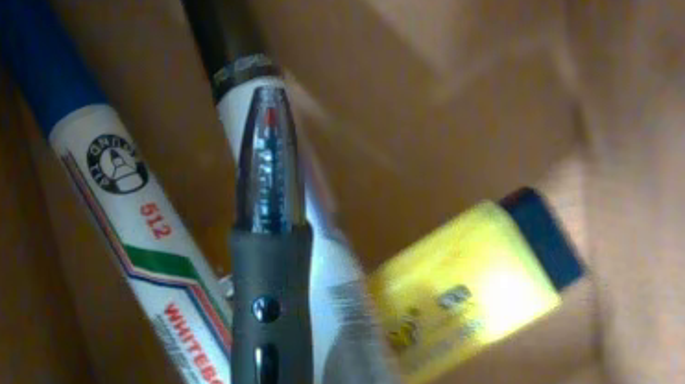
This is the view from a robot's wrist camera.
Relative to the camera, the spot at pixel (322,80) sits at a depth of 14.6 centimetres.
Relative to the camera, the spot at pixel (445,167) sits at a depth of 15.2 centimetres.
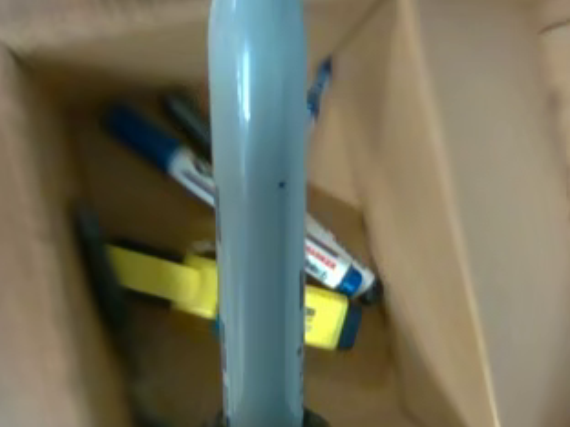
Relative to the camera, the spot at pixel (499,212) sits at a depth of 23.6 centimetres.
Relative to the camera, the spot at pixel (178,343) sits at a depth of 28.5 centimetres.
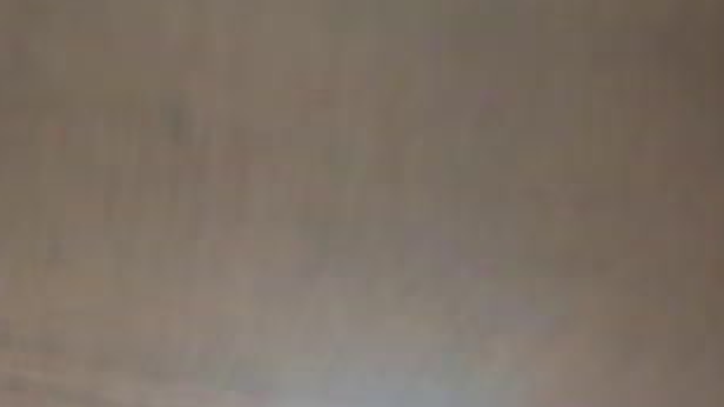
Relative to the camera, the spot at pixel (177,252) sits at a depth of 36.5 centimetres.
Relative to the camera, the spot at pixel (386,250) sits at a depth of 39.6 centimetres.
